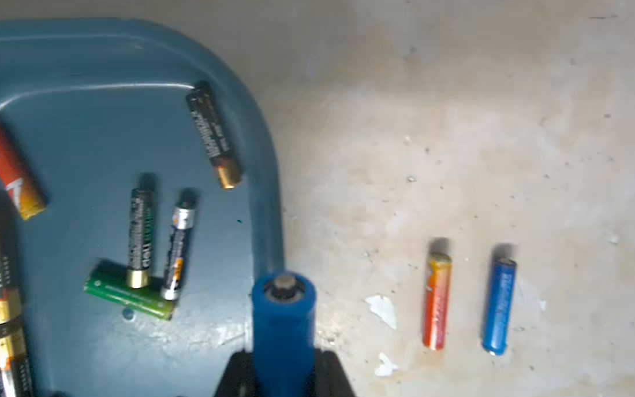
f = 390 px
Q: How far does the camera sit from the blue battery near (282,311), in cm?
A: 8.0
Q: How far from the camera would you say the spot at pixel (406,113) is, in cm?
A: 18.4
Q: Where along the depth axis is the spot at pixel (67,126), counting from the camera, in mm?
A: 164
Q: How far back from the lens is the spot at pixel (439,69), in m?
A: 0.181
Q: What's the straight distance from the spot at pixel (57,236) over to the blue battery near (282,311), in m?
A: 0.152
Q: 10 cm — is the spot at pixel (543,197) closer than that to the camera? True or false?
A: false
